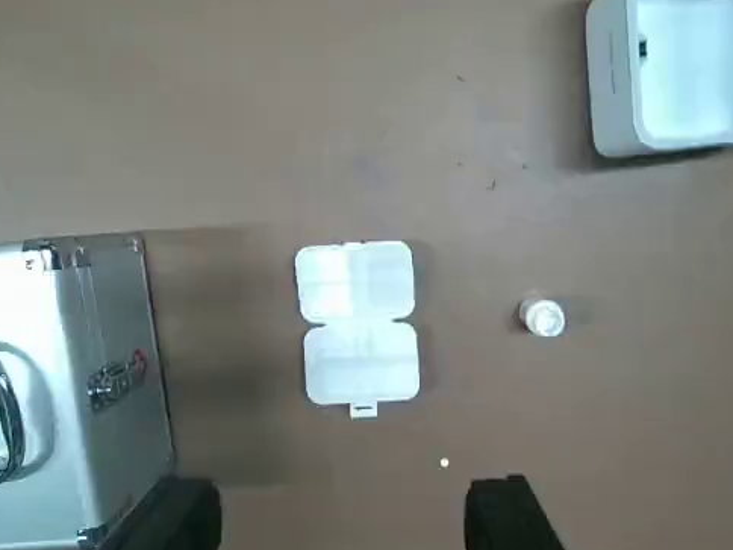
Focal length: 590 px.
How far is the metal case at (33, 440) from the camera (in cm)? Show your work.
Real size ≈ 23.9 cm
Edge pixels: (15, 244), (43, 549)
Size in pixels = √((43 - 15)² + (549 - 244)²) = 306 px
Depth = focal length × real size / size in pixels = 590 × 23.9 / 306 = 46.1 cm
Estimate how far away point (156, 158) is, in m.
0.564
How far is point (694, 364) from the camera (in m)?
0.573
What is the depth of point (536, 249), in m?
0.564
